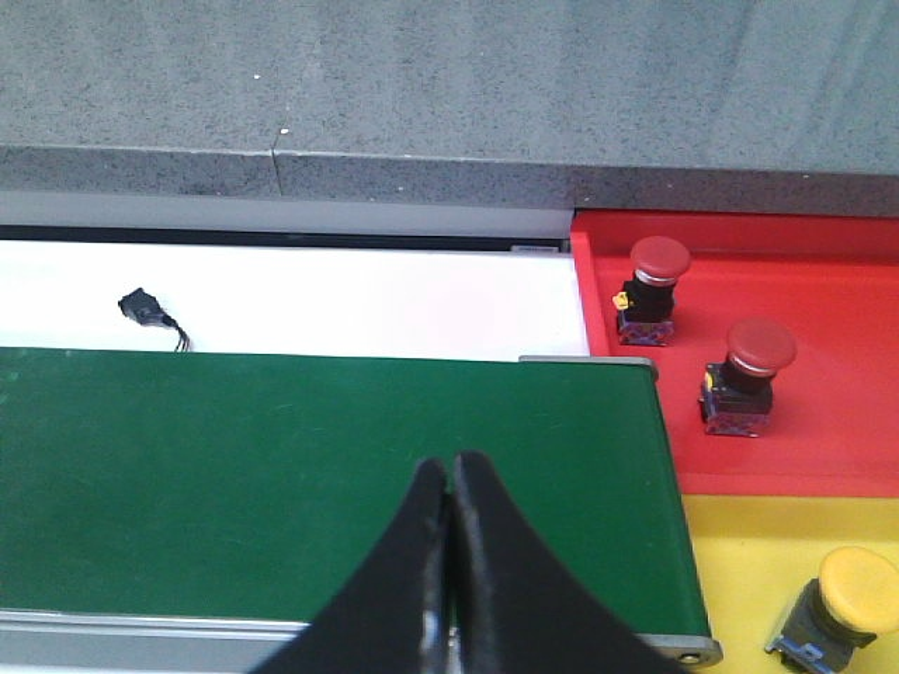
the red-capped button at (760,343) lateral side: right
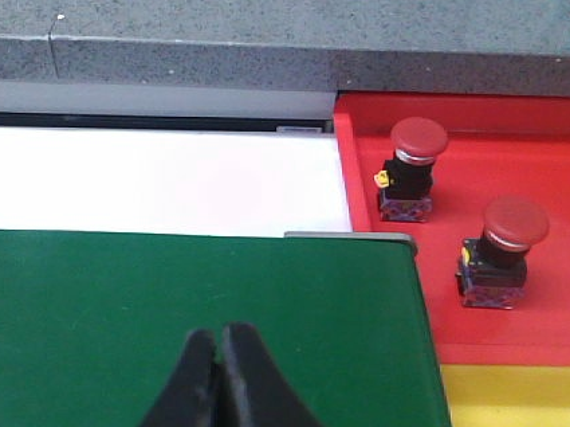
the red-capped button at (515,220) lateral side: right
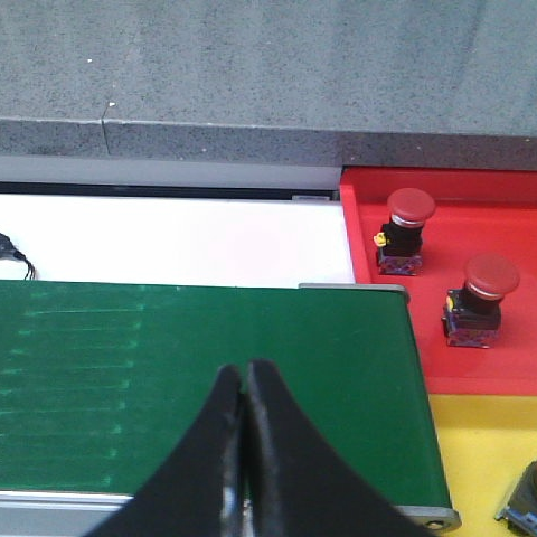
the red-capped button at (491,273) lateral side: right
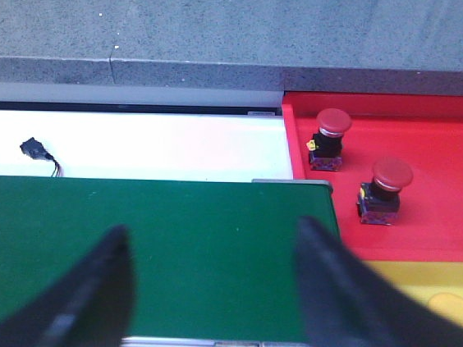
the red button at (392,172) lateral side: right
